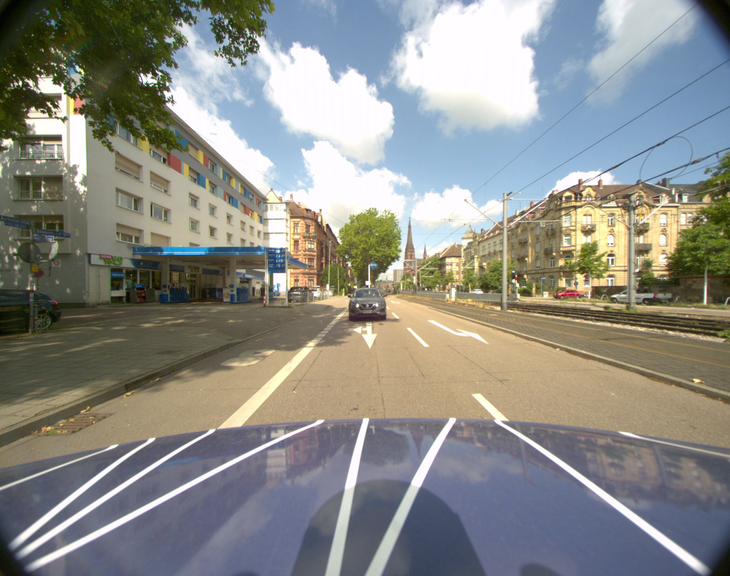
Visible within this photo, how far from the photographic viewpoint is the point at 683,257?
66.2 feet

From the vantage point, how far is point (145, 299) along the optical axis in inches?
860

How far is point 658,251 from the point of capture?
45639 millimetres

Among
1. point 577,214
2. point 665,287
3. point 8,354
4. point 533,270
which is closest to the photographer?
point 8,354

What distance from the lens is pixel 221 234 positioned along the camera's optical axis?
3461 cm

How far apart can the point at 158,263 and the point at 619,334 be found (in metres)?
32.1

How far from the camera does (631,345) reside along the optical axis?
6.55 metres

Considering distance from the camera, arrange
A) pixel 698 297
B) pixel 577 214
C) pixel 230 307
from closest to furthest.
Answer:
pixel 230 307, pixel 698 297, pixel 577 214

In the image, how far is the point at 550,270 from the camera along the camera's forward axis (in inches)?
1963

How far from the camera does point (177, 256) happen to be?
2248 centimetres

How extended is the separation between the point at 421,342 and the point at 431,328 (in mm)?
2468

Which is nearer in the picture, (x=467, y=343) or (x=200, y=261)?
(x=467, y=343)

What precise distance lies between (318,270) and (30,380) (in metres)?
52.4

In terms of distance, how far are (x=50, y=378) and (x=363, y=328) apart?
8.29 m

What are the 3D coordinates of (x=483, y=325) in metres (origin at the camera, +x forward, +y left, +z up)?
(9.95, -4.55, -1.34)

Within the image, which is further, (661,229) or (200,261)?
(661,229)

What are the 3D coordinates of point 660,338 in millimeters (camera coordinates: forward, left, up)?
(8212, -9423, -1520)

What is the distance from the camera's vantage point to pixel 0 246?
18.0m

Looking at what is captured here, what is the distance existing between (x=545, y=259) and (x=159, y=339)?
201ft

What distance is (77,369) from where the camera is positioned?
5.22m

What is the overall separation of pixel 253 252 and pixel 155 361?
55.7 ft

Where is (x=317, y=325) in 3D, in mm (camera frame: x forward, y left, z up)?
(11968, 2299, -1601)

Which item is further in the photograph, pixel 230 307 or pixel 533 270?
pixel 533 270
